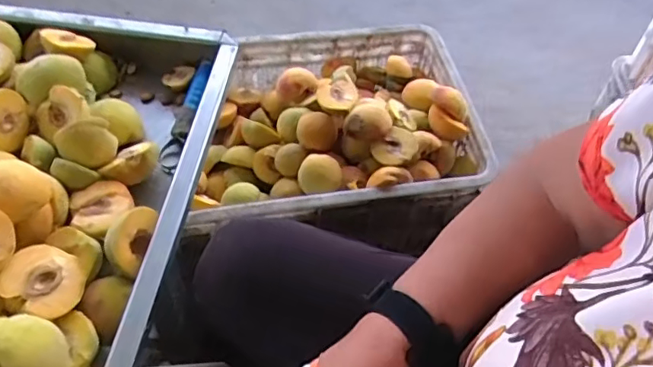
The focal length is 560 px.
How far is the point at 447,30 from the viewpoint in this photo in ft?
3.981

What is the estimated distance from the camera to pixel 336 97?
0.773m

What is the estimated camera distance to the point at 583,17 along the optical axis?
51.27 inches

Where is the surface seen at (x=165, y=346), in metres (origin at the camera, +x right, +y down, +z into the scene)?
(-0.210, 0.212, 0.726)

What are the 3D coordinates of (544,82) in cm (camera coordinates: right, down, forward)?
(47.2, -21.8, 120.2)

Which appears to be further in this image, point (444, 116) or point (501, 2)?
point (501, 2)

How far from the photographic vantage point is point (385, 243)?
85.9cm

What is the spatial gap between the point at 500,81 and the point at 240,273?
0.902 meters

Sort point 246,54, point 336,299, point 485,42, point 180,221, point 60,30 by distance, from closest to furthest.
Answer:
point 336,299
point 180,221
point 60,30
point 246,54
point 485,42

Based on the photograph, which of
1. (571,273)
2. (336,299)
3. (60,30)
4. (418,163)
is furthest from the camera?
(418,163)

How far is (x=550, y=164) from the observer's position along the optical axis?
1.262ft

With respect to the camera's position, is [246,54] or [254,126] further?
[246,54]

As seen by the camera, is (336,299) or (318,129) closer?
(336,299)

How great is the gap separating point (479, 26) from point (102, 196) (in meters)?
0.966

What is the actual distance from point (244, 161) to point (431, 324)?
1.580ft

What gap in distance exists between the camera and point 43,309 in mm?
449

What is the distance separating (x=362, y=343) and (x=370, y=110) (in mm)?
452

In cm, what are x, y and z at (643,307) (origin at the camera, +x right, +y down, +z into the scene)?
(13.6, 5.3, 23.9)

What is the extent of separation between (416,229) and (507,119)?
0.409 m

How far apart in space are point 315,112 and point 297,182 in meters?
0.103

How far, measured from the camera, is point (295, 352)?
0.445 metres

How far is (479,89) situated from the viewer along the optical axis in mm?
1140

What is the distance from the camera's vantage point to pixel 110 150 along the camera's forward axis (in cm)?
55.1
